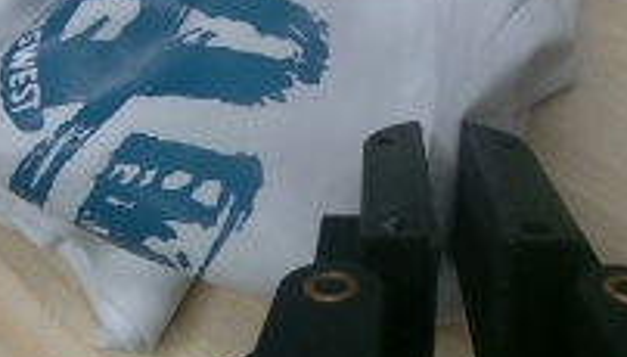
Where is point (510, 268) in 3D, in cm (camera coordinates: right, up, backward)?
(2.2, -1.0, -7.3)

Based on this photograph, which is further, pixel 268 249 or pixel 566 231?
pixel 268 249

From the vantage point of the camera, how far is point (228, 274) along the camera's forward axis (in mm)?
106

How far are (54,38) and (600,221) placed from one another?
106 mm

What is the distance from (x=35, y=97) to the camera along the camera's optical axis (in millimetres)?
120

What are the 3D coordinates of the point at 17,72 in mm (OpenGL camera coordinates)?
(-53, 19, -124)

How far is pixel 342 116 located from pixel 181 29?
0.03 metres

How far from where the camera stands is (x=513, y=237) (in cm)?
7.3

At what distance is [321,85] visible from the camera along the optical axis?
117 millimetres

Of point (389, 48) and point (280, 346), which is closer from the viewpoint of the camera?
point (280, 346)

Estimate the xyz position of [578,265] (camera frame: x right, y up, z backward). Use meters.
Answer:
(0.029, -0.010, -0.072)

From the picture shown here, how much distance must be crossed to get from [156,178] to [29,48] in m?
0.04

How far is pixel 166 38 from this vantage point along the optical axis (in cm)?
11.8

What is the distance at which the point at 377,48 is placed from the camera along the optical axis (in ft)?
0.41

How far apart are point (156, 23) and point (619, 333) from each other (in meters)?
0.09

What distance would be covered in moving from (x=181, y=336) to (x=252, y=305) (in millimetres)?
13

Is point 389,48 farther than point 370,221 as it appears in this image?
Yes

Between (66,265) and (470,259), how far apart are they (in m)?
0.09

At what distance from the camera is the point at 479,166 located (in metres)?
0.09

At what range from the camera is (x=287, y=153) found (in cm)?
11.2

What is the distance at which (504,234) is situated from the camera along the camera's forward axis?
75 mm
